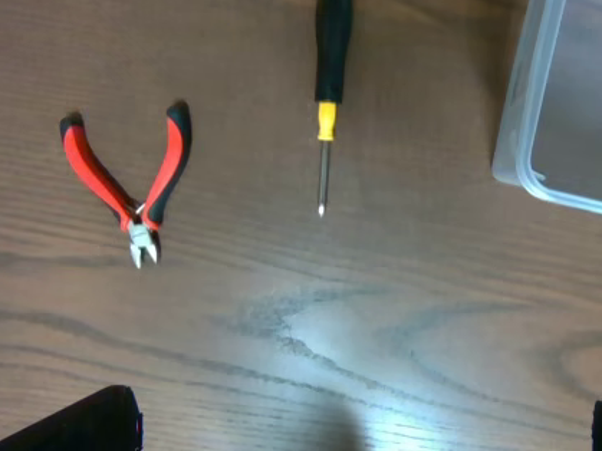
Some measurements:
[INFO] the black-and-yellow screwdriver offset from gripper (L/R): Left 1.0 inches.
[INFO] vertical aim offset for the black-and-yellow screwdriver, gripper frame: Up 2.0 inches.
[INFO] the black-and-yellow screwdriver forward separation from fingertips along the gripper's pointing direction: 10.0 inches.
